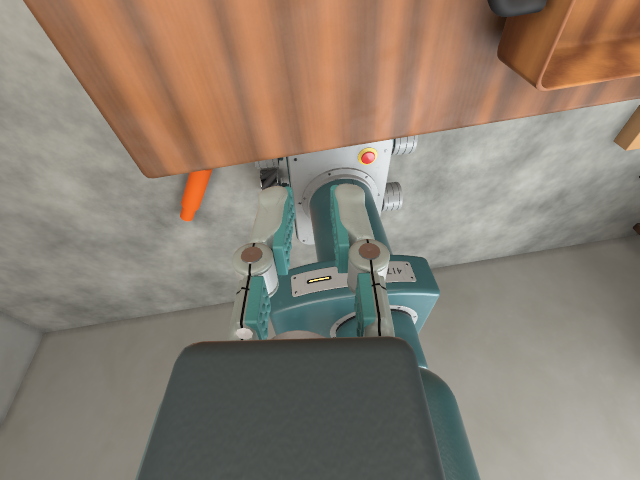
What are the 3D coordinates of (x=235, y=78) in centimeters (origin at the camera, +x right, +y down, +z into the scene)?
(-6.8, -13.1, 24.8)

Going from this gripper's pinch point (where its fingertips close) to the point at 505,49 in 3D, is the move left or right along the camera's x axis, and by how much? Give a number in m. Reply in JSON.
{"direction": "right", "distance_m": 0.145}

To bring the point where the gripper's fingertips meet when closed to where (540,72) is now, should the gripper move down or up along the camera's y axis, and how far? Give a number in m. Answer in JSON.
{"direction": "up", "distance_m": 0.104}

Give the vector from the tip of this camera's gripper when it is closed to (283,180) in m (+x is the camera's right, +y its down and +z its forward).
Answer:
(-0.145, -0.232, 1.121)

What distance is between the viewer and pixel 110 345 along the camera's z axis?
194.5cm

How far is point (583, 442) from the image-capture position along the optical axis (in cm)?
140.3

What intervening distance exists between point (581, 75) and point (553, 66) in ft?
0.069

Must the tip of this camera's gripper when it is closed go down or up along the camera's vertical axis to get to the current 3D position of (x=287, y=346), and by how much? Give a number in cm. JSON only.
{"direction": "down", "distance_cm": 2.2}

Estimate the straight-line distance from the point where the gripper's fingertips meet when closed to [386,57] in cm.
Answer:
20.1

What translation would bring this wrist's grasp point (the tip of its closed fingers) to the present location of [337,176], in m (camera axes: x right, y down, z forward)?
(0.046, -0.148, 0.636)

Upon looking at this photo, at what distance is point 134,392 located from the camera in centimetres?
174.7

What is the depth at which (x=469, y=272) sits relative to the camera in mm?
2012

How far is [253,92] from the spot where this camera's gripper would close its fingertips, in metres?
0.188

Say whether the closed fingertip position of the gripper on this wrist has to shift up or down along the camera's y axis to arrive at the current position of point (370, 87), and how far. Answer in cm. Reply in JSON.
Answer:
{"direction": "up", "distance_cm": 12.5}

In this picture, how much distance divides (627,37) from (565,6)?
0.418 feet

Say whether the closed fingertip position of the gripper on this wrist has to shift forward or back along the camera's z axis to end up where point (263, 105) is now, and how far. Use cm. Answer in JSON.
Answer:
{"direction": "forward", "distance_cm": 14.8}

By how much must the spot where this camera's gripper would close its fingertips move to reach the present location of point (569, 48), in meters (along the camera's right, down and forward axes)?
(0.204, -0.146, 0.127)

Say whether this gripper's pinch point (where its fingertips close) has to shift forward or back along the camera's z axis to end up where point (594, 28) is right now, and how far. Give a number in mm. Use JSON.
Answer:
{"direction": "forward", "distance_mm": 122}

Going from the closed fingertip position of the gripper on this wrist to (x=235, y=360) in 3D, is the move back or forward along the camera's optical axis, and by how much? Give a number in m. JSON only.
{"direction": "back", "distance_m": 0.082}
